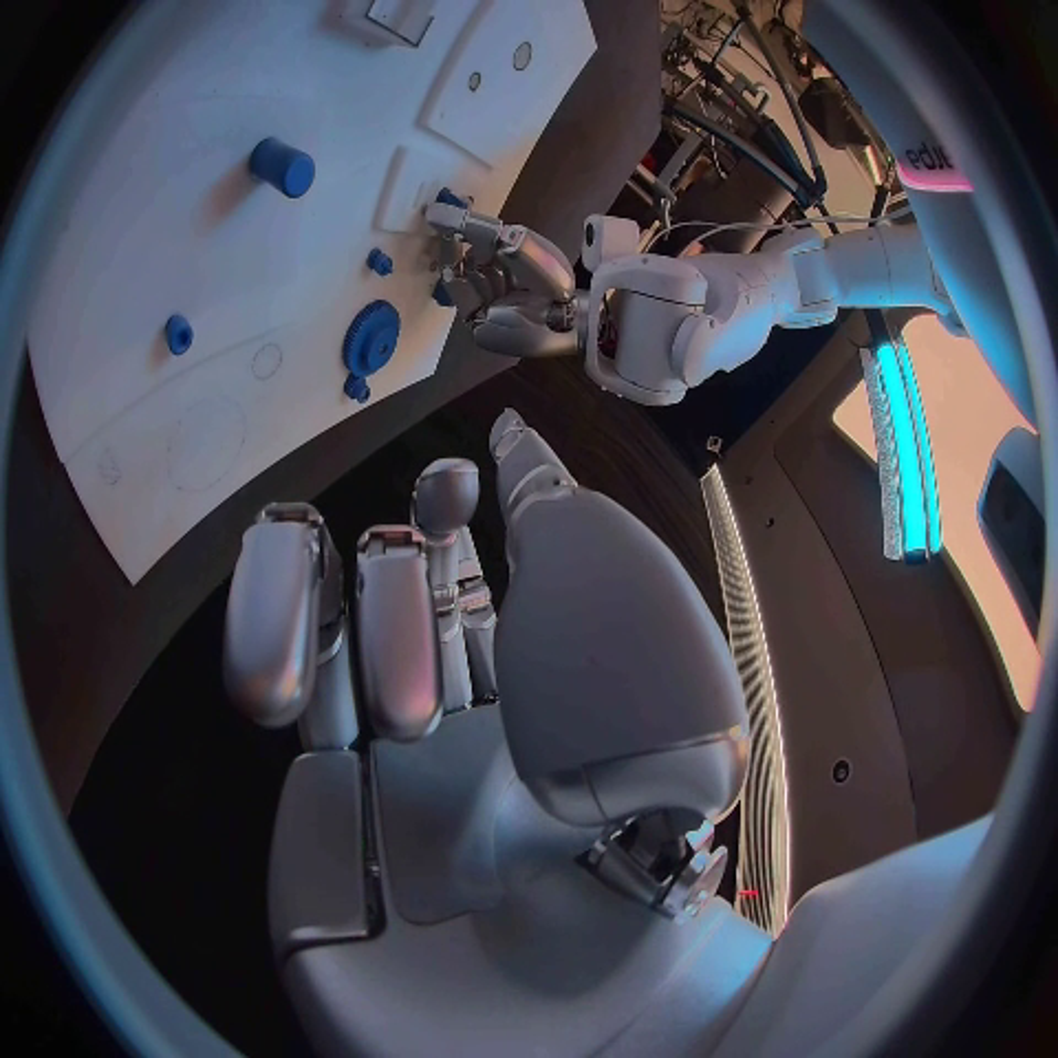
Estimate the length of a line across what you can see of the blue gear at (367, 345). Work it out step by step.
Physical span ≈ 5.7 cm
Edges: (354, 372), (389, 303)
Span in the image = √((389 − 354)² + (372 − 303)²) = 77 px
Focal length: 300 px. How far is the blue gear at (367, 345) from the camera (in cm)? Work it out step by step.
Distance = focal length × physical span / span in the image = 300 × 5.7 / 77 = 22.2 cm
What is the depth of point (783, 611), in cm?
126.3
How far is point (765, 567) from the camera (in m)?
1.524
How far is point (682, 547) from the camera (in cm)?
168.3
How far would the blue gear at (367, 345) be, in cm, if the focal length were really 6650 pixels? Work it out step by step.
Distance = focal length × physical span / span in the image = 6650 × 5.7 / 77 = 492.3 cm
